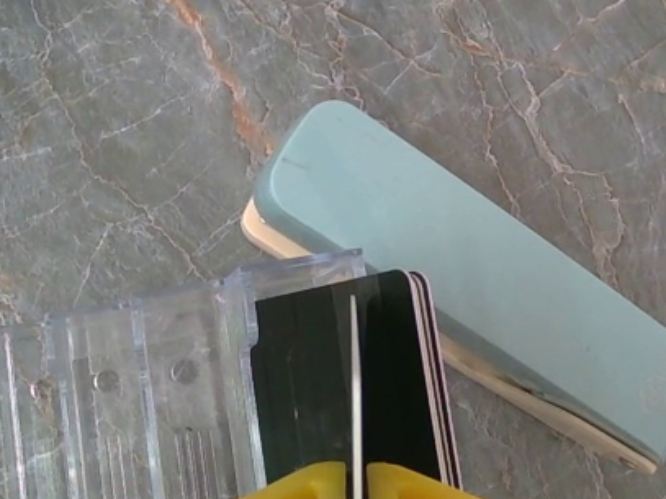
1. the depth at the spot at (390, 426), in cm? Round it.
about 11 cm
2. From this vantage point, how far off is the spot at (117, 262), in cm? Round it.
about 21 cm
3. what's the real distance the spot at (306, 215) to the spot at (617, 12)
(in cm) Round it.
about 17 cm
4. What's the distance to the spot at (470, 166) from the camera position, in cm? Round it.
about 23 cm
5. Depth of the spot at (478, 7) from the viewer, in cm? Round it.
about 24 cm
